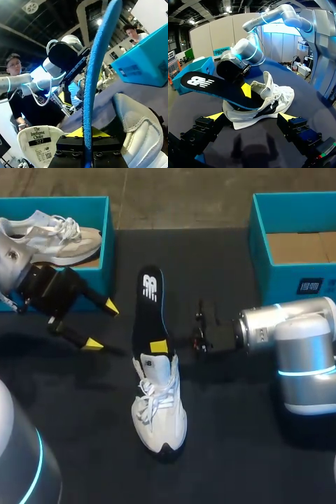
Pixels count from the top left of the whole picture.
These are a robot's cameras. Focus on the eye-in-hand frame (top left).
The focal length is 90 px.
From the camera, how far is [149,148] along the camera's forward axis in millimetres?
59

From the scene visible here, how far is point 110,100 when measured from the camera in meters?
0.454

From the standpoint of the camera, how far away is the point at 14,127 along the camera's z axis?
2210 millimetres

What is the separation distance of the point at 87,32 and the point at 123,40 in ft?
9.087

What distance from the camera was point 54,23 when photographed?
14.834 ft

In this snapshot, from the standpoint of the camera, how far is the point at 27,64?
225.28 inches

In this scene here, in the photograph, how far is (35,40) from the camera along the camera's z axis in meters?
4.752

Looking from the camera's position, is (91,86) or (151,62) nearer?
(91,86)

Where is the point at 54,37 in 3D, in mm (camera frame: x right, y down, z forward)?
(-1981, -3118, 5446)

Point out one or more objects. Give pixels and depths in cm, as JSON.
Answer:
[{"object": "shoe", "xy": [140, 130], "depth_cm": 6.8}]

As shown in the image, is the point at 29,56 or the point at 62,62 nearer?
the point at 62,62

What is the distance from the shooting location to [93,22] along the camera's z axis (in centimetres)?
591.9

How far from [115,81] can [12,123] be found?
327.2 centimetres

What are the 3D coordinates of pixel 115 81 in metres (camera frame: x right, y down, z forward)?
(0.260, -0.021, 0.732)

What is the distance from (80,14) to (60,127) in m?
6.271

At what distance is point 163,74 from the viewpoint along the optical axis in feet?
0.668

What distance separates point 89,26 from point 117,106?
7469 millimetres

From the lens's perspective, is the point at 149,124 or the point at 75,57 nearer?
the point at 149,124
